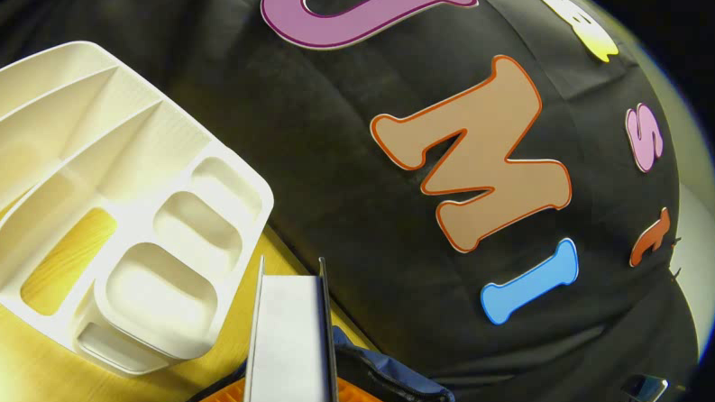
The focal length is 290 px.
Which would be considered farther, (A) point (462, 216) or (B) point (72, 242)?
(A) point (462, 216)

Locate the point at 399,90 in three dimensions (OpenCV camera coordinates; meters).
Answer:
(0.070, -0.187, 0.401)

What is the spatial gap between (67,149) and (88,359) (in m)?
0.33

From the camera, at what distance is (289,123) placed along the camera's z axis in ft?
1.46

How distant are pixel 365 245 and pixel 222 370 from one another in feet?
1.16

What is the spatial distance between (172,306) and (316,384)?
144mm

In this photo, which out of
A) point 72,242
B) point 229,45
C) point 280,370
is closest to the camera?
point 280,370

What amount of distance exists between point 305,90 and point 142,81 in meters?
0.24

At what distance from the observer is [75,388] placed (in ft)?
0.34

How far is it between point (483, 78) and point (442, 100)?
8.3cm

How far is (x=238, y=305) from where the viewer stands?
1.195ft

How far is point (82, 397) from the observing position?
0.10 m

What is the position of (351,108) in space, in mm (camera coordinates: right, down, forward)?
(-3, -161, 425)

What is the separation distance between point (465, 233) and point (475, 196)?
8.4 centimetres

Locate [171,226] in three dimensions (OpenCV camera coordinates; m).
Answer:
(-0.154, 0.019, 0.205)

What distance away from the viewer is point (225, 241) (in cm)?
24.9

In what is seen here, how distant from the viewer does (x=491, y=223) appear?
0.49 metres

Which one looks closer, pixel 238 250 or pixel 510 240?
pixel 238 250

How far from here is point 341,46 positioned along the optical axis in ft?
1.25

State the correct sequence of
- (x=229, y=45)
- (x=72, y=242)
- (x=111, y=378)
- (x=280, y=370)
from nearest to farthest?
(x=280, y=370), (x=111, y=378), (x=72, y=242), (x=229, y=45)

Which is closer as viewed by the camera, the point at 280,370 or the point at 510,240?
the point at 280,370

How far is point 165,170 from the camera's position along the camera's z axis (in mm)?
302

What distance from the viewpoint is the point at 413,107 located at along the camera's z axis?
0.41m
